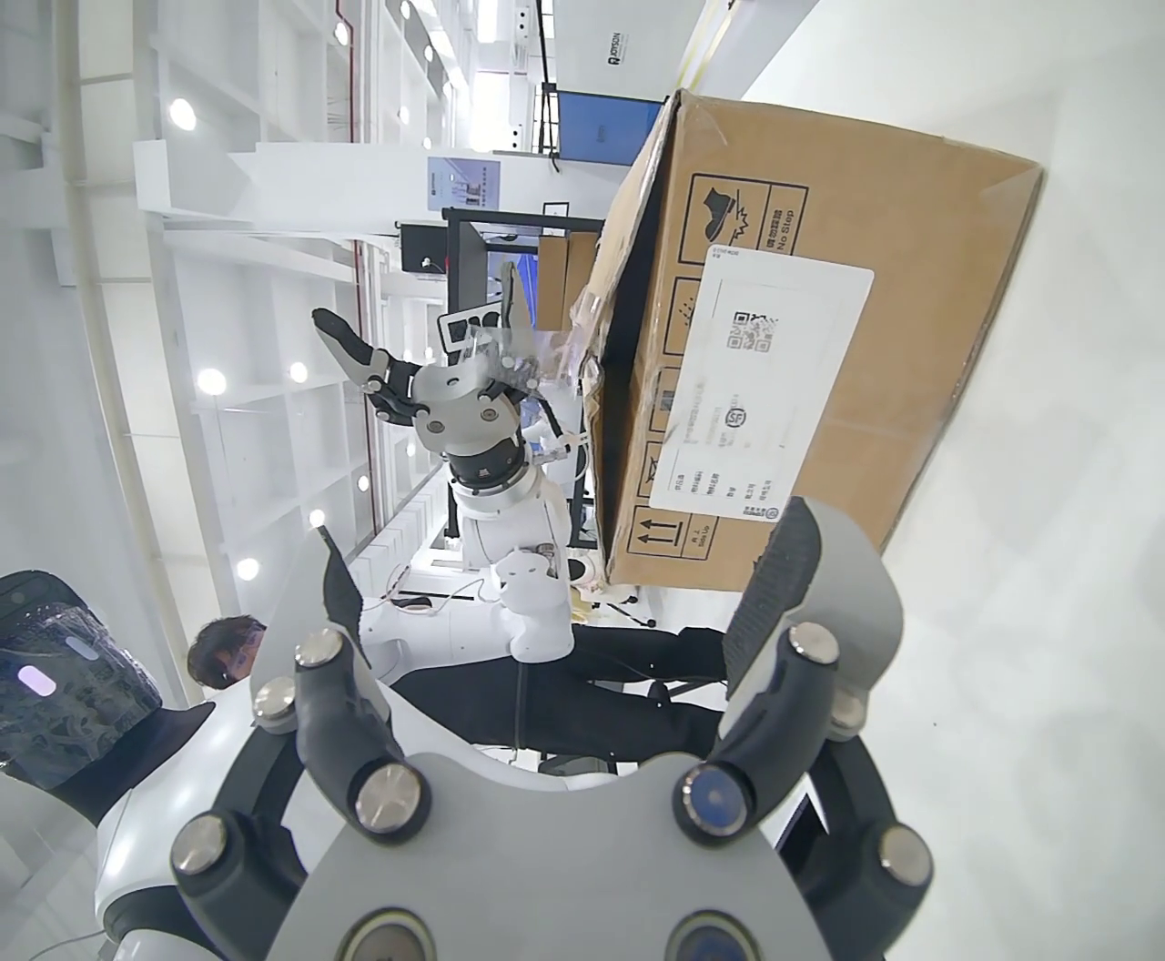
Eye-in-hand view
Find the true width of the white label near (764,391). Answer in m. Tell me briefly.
0.079 metres or so.
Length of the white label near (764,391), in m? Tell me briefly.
Somewhere around 0.138 metres.
